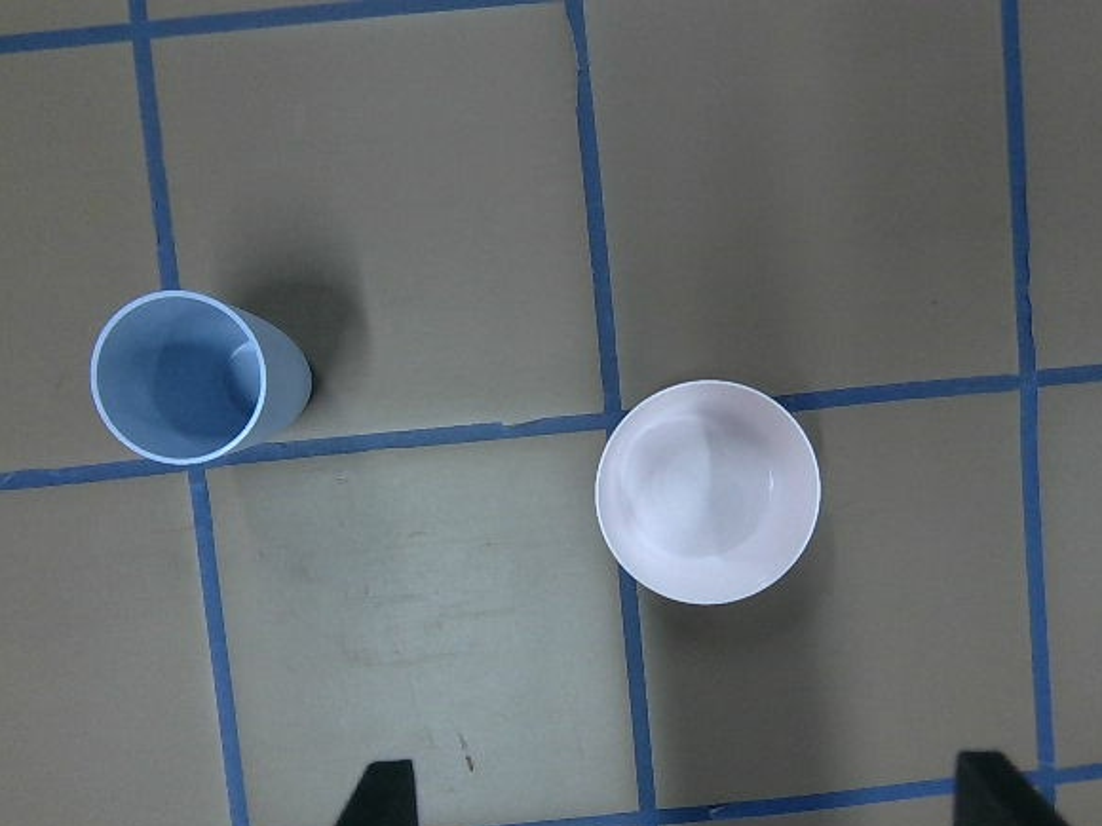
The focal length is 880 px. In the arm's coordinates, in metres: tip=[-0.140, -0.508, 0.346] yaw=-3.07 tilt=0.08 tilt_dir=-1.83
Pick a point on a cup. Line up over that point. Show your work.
Cup: at (198, 380)
Going straight down, the gripper lands at: (623, 544)
Error right in the image ≈ -0.229 m
Error up in the image ≈ 0.096 m
Image right, in the arm's axes = (cos(yaw), sin(yaw)) = (cos(-3.07), sin(-3.07)) = (-0.997, -0.072)
Image up, in the arm's axes = (-sin(yaw), cos(yaw)) = (0.072, -0.997)
Move = error right * image right + error up * image up = -0.229 * (-0.997, -0.072) + 0.096 * (0.072, -0.997) = (0.235, -0.079) m
Goal = tip + move = (-0.140, -0.508) + (0.235, -0.079) = (0.095, -0.587) m
Length of the move = sqrt(0.235^2 + (-0.079)^2) = 0.248 m
Lined up to begin with (within 0.02 m)? 0.248 >= 0.02, so no
